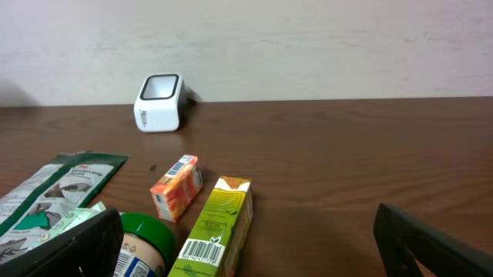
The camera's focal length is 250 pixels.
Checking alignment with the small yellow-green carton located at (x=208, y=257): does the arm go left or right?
Hmm, left.

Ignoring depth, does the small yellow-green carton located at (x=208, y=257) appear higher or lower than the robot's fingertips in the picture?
The small yellow-green carton located at (x=208, y=257) is lower in the picture.

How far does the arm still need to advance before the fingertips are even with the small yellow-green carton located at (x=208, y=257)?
7.1 centimetres along the approach axis.

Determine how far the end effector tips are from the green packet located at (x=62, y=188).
Something like 36.3 centimetres.

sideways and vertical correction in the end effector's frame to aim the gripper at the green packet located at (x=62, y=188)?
Go 25.8 centimetres left and 14.0 centimetres down.

